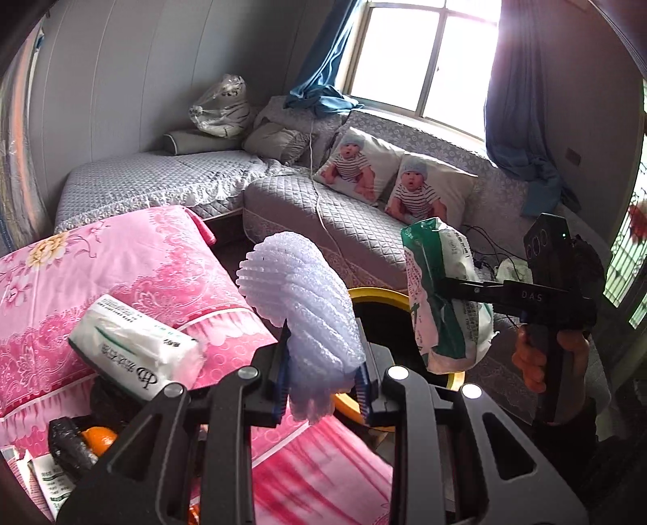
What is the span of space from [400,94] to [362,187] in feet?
3.585

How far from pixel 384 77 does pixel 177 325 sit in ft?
7.121

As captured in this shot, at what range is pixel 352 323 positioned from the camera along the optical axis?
0.317 feet

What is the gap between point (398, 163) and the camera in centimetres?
120.5

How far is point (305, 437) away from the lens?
20.1 cm

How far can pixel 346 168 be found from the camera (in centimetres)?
124.3

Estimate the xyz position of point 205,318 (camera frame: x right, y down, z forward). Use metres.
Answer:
(-0.152, 0.073, 0.289)

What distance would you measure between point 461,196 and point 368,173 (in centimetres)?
48.4

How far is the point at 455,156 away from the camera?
114.2cm

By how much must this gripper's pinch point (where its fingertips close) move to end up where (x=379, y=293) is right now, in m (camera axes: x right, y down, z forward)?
(0.109, 0.025, 0.337)

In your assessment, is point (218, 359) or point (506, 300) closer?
point (506, 300)

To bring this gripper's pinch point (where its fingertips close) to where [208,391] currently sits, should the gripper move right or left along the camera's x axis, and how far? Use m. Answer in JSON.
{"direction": "left", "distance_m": 0.038}

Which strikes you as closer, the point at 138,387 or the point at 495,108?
the point at 138,387

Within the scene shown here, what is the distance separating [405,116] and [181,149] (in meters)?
1.616

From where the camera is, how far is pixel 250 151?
5.350 ft

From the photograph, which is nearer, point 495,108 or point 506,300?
point 506,300

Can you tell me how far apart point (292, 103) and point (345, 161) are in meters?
0.759

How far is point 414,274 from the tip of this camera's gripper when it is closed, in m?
0.161

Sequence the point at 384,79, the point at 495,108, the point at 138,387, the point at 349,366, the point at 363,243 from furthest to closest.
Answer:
the point at 384,79 > the point at 495,108 > the point at 363,243 > the point at 138,387 > the point at 349,366

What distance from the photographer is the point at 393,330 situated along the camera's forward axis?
1.566 feet

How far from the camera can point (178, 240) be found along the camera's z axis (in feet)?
1.349

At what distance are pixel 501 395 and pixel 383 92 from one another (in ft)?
7.017

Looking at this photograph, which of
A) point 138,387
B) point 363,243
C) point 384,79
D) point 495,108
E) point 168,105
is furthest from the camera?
point 384,79

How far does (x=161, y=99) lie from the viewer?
122.5 cm

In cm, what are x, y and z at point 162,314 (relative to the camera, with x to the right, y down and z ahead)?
(-21.4, 6.9, 27.6)

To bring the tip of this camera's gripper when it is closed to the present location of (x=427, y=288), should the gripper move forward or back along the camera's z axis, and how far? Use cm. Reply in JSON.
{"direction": "forward", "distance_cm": 10.3}

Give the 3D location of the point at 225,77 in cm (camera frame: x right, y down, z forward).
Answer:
(-69.8, -131.4, 129.8)
